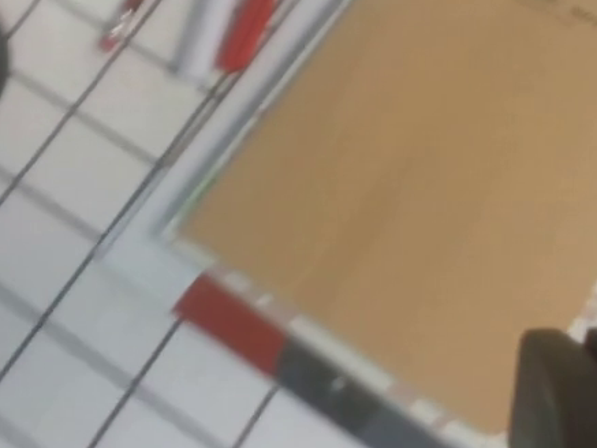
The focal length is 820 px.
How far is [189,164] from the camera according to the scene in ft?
1.12

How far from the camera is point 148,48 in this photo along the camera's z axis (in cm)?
36.9

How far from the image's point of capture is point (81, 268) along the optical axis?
0.34 m

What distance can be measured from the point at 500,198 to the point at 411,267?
4.3cm

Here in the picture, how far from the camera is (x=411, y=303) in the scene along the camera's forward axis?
30.3 centimetres

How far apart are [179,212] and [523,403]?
232 mm

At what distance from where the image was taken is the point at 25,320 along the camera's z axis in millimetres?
331

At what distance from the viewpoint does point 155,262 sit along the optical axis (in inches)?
12.95

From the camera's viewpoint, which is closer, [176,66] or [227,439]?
[227,439]

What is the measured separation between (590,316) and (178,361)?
156mm

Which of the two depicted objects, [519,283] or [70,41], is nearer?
[519,283]

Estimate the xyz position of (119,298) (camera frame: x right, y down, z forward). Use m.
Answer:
(-0.072, 0.030, 0.330)

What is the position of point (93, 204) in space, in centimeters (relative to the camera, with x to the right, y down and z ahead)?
(-8.7, -0.8, 34.6)

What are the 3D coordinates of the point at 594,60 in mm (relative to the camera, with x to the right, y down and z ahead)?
(115, -64, 331)

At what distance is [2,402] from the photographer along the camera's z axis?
321 millimetres

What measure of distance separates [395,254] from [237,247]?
0.06m

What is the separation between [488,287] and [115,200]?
15.6cm

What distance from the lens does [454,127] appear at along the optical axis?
0.32 metres

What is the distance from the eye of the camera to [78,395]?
1.051ft

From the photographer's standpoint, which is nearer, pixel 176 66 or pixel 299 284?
pixel 299 284

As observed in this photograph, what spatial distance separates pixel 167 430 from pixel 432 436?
10.0 cm
